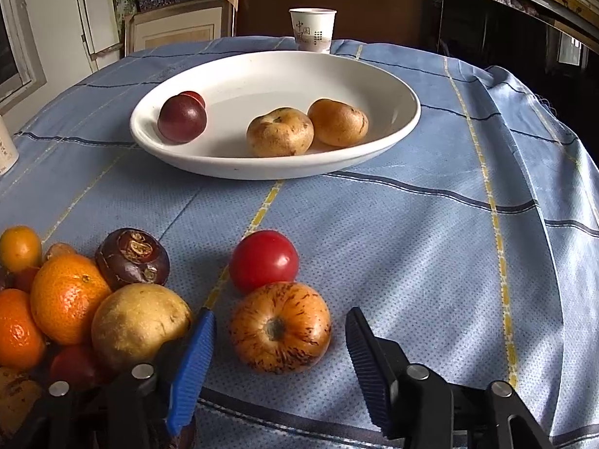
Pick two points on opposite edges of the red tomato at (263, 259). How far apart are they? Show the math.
True size ≈ 3.2 cm
Edge pixels: (229, 269), (296, 250)
Size in the image = √((296 − 229)² + (269 − 250)²) = 70 px
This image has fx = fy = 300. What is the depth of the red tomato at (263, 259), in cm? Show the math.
Distance from the camera = focal length × true size ÷ size in the image = 300 × 3.2 ÷ 70 = 13.7 cm
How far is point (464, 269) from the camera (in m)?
0.15
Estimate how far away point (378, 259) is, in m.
0.16
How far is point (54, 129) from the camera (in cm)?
32.6
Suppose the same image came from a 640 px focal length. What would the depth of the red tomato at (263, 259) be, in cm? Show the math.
Distance from the camera = focal length × true size ÷ size in the image = 640 × 3.2 ÷ 70 = 29.3 cm
